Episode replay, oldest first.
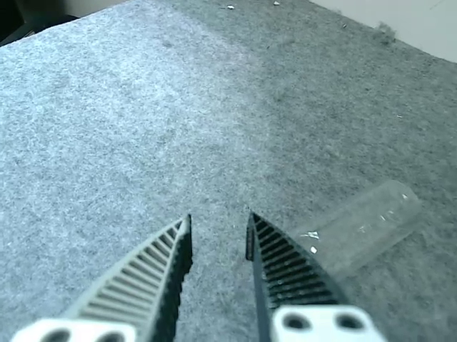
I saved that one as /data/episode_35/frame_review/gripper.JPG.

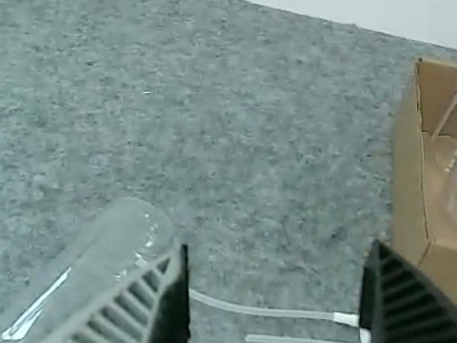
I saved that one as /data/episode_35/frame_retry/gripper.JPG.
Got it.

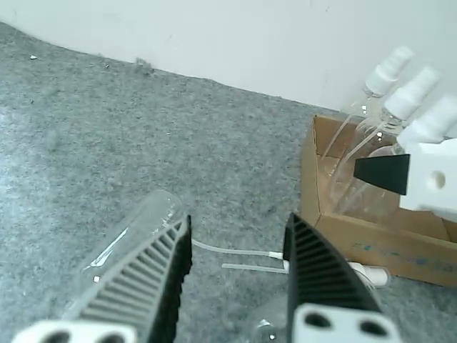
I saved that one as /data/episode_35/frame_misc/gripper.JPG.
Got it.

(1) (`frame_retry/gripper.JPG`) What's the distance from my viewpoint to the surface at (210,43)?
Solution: About 0.449 m.
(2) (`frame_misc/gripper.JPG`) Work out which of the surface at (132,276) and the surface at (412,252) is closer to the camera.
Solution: The surface at (132,276).
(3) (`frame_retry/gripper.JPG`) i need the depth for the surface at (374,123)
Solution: About 0.403 m.
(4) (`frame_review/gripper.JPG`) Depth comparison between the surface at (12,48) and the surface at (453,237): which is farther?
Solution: The surface at (12,48).
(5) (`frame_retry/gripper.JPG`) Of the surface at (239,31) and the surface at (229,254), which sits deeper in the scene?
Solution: The surface at (239,31).
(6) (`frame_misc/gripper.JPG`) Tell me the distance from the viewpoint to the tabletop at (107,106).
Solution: About 0.421 m.
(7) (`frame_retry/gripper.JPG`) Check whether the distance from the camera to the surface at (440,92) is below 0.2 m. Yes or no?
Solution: No.
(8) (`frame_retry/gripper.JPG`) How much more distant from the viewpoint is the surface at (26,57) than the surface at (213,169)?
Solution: About 0.060 m.
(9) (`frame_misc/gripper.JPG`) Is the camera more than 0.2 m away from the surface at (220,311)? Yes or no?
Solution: Yes.
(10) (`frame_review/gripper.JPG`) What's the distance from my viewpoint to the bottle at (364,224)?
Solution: About 0.244 m.
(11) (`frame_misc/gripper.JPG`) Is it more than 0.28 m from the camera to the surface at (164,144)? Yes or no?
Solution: Yes.
